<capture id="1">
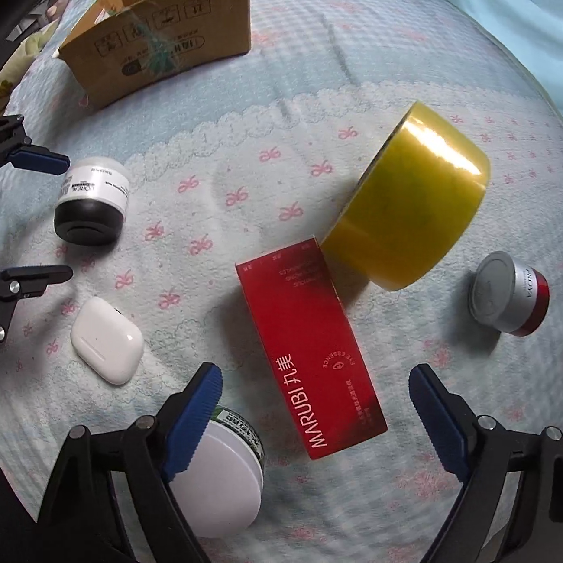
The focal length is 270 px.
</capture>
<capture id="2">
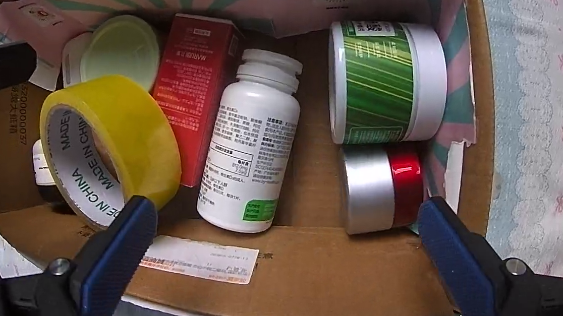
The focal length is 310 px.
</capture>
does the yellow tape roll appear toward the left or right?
left
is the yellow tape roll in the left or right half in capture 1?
right
